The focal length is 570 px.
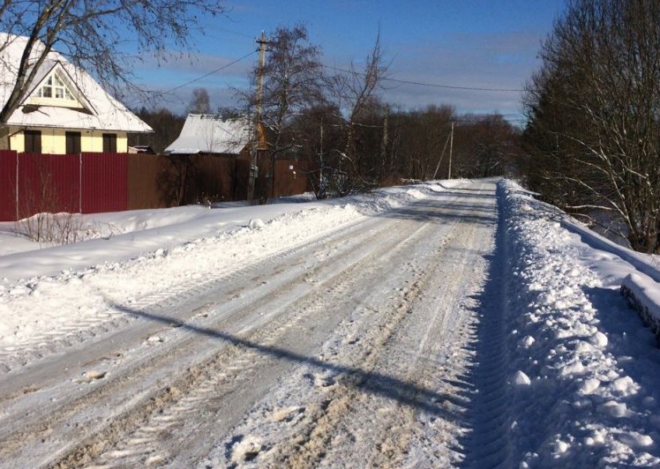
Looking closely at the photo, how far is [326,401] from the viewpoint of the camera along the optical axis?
178 inches

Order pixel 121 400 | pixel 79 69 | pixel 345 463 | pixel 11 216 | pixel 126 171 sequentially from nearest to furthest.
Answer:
pixel 345 463, pixel 121 400, pixel 79 69, pixel 11 216, pixel 126 171

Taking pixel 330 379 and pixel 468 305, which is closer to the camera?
pixel 330 379

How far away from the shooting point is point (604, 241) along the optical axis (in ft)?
43.1

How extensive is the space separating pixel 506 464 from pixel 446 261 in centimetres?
772

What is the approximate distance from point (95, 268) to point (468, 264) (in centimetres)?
680

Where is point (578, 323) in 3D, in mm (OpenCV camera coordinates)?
(2470, 893, 5883)

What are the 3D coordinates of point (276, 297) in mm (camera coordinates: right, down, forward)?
(-734, 859, 7705)

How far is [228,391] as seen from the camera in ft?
15.0

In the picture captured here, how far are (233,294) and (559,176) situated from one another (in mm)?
15931

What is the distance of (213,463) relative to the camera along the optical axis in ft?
11.5

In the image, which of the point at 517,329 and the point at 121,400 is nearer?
the point at 121,400

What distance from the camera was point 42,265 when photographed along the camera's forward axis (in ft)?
26.6

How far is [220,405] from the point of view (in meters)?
4.33

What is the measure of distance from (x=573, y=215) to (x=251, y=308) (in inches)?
786

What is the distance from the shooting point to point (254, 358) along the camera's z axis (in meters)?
5.36

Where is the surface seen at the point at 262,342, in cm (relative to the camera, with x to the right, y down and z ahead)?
(-70, 111, 583)

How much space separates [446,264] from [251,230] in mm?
4518

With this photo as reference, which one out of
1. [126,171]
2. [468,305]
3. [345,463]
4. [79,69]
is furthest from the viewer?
[126,171]

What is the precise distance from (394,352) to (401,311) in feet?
5.13

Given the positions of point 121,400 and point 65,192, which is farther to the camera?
point 65,192

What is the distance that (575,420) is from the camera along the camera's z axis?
3898mm

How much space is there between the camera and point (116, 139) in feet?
101
